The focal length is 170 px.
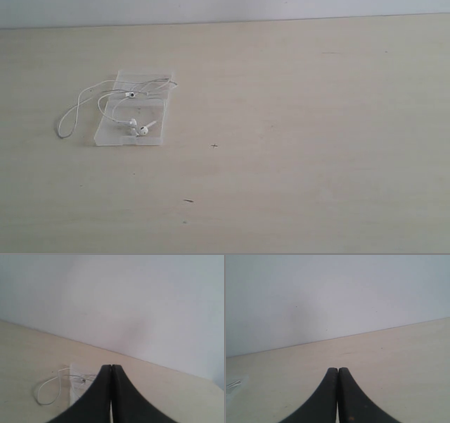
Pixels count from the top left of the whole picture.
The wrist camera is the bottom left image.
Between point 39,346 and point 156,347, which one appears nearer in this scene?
point 39,346

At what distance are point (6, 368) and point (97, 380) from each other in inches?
15.94

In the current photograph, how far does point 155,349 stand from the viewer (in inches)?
32.53

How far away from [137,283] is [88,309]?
20.4 centimetres

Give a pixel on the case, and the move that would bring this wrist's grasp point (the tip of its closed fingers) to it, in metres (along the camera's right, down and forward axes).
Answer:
[74, 385], offset (-0.100, 0.111, 0.339)

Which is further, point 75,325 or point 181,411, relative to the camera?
point 75,325

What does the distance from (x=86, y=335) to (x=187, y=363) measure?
0.59 m

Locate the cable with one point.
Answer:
(57,385)

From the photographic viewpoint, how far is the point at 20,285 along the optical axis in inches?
21.46

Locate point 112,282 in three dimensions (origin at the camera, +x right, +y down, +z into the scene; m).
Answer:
(0.003, -0.173, 0.612)

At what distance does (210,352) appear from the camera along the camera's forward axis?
93.9 centimetres

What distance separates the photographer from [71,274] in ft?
1.85

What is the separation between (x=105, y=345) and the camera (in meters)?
0.74

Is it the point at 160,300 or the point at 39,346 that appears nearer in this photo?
the point at 39,346

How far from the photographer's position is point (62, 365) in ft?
1.70

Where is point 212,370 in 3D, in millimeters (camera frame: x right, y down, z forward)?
(591, 231, 1019)

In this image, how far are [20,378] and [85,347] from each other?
1.029 ft

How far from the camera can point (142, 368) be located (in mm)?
741

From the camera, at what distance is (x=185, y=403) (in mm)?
624
